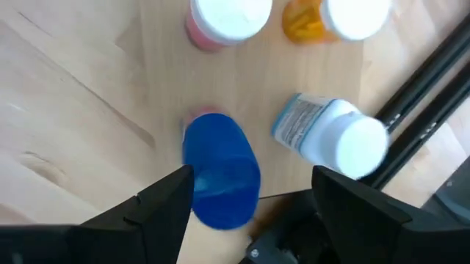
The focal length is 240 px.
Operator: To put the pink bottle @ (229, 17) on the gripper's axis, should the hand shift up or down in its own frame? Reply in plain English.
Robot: To aim directly at the pink bottle @ (229, 17), the end effector must shift, in its own frame, up.
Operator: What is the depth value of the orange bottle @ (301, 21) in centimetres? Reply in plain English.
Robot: The distance from the camera to the orange bottle @ (301, 21) is 17.2 centimeters.
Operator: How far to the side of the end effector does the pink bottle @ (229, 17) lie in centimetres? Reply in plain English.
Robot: Taken left-right from the claw, the pink bottle @ (229, 17) is located 1.2 centimeters to the left.
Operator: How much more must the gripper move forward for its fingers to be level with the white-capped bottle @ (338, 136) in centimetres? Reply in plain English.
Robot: In the gripper's forward direction, the gap from the tips to the white-capped bottle @ (338, 136) measures 3.7 centimeters.
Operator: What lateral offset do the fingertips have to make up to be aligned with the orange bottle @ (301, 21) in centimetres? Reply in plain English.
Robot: The sideways correction needed to align the end effector with the orange bottle @ (301, 21) is 3.9 centimeters to the right.
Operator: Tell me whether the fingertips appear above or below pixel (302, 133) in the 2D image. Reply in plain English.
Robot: In the 2D image, the fingertips are below pixel (302, 133).
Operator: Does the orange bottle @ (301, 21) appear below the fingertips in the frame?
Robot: No.
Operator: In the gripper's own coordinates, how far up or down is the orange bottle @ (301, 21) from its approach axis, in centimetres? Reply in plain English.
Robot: For the arm to point straight at the orange bottle @ (301, 21), its up/down shift in the gripper frame is 7.2 centimeters up.
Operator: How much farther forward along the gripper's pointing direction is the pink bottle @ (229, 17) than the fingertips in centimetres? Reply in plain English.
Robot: The approach depth from the fingertips to the pink bottle @ (229, 17) is about 2.8 centimeters.
